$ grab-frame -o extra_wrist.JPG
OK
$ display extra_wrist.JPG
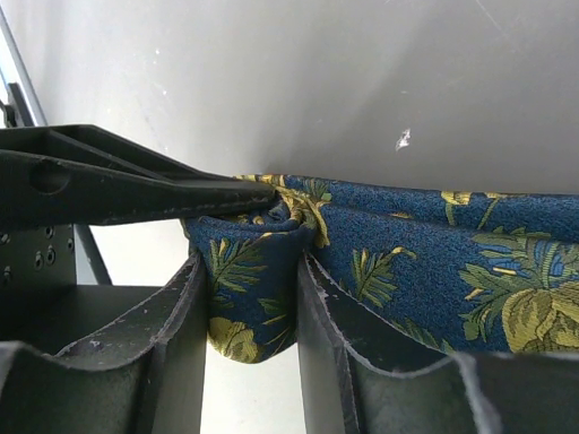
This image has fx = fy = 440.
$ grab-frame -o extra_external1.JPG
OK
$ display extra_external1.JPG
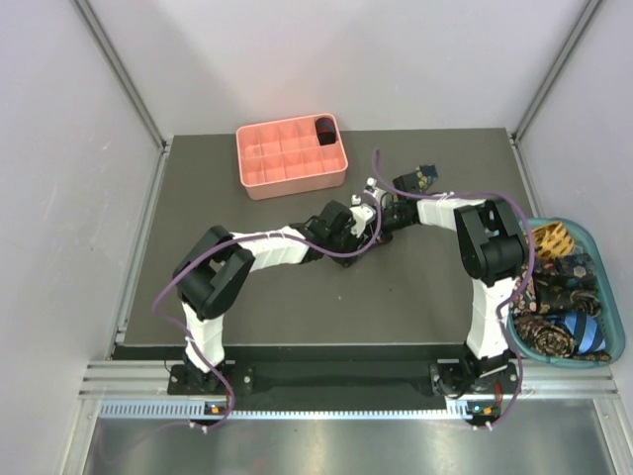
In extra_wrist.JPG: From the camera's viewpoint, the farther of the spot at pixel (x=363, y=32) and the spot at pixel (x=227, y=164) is the spot at pixel (x=227, y=164).
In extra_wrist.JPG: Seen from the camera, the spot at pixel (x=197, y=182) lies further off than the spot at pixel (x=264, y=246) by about 25 millimeters.
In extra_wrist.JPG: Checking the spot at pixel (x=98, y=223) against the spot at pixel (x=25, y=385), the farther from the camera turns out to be the spot at pixel (x=98, y=223).
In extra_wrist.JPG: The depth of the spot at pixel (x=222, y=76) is 183 millimeters.
